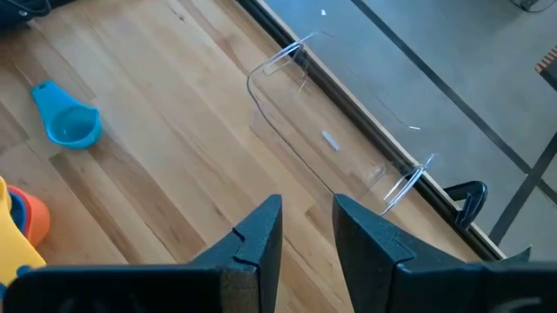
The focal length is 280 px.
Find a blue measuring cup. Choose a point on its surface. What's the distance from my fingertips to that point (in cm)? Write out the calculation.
Where the fingertips would meet: at (311, 205), depth: about 10.9 cm
Blue measuring cup: at (70, 117), depth: about 39.1 cm
Ahead = object depth - fingertip depth = 39.1 - 10.9 = 28.2 cm
Right of the fingertips: about -30.9 cm
Down from the fingertips: about -7.4 cm
Straight-line distance = sqrt(ahead^2 + right^2 + down^2) = sqrt(28.2^2 + (-30.9)^2 + (-7.4)^2) = 42.5 cm
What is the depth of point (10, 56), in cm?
41.5
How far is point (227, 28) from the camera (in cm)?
51.7
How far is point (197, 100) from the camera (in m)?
0.46
